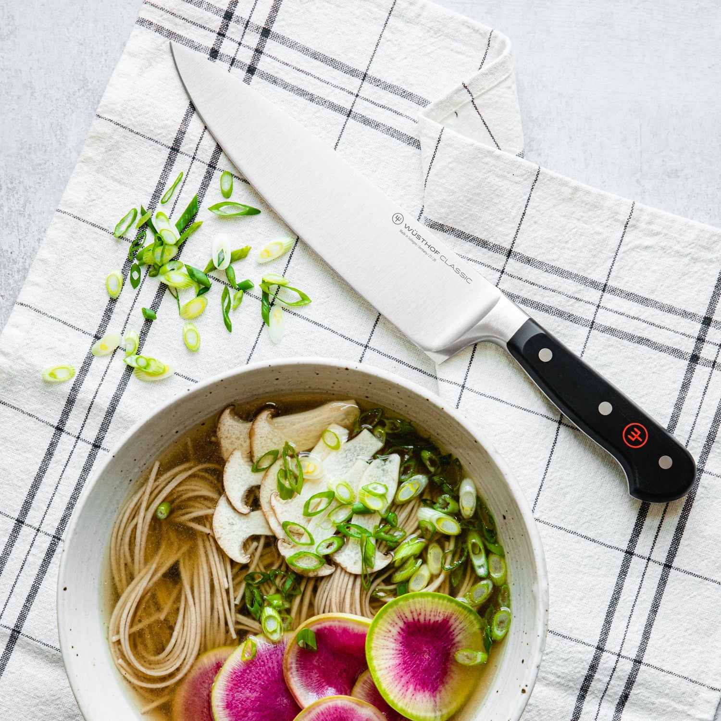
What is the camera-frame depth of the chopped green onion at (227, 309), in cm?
73.4
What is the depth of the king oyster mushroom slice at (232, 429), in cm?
71.3
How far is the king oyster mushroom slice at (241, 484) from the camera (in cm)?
71.4
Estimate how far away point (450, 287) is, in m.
0.724
